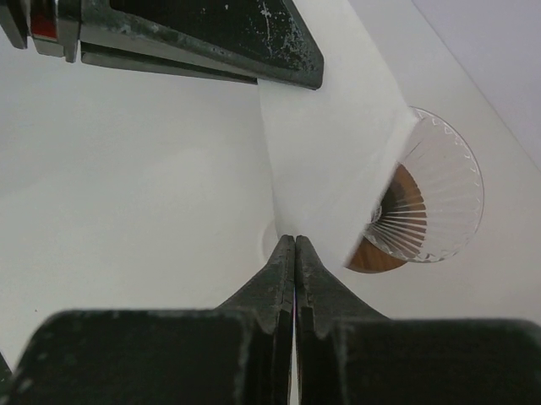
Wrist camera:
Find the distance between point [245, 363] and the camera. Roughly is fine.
3 centimeters
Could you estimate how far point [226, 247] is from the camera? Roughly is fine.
37 centimeters
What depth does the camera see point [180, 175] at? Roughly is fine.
38 centimeters
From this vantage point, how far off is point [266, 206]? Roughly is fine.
40 centimeters
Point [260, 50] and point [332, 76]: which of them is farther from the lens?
point [332, 76]
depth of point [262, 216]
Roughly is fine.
39 centimeters
